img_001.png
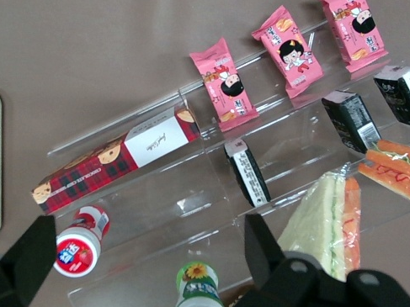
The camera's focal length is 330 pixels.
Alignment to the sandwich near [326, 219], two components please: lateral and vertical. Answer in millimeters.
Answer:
Move 166 mm to the right and 86 mm down.
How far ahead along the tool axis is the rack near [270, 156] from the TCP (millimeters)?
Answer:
Still 367 mm.
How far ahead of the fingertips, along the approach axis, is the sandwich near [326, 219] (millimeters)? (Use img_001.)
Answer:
That'd be 168 mm.
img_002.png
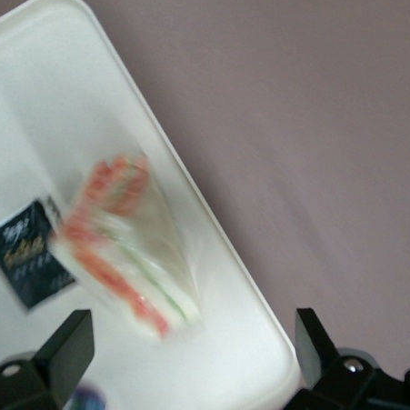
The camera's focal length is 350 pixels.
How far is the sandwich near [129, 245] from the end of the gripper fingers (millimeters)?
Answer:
Approximately 74 mm.
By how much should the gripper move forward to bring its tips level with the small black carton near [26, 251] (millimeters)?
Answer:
108 mm or so.
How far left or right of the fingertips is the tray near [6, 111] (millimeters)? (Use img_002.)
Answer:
167 mm to the left, approximately.
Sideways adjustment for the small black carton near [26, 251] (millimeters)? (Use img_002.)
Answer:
Probably 137 mm to the left.
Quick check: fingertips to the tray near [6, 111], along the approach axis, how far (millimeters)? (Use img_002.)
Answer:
About 145 mm, forward only.
